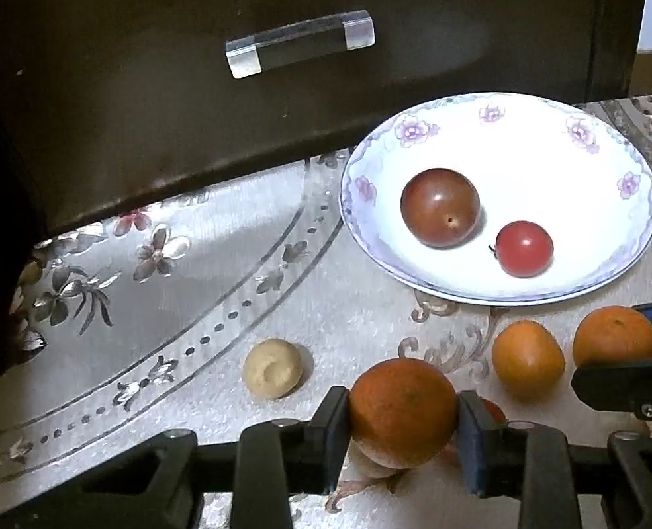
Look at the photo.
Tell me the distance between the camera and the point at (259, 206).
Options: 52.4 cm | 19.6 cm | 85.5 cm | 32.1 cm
32.1 cm
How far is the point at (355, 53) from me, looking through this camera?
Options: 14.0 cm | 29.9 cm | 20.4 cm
29.9 cm
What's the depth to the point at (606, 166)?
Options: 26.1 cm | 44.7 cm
26.1 cm
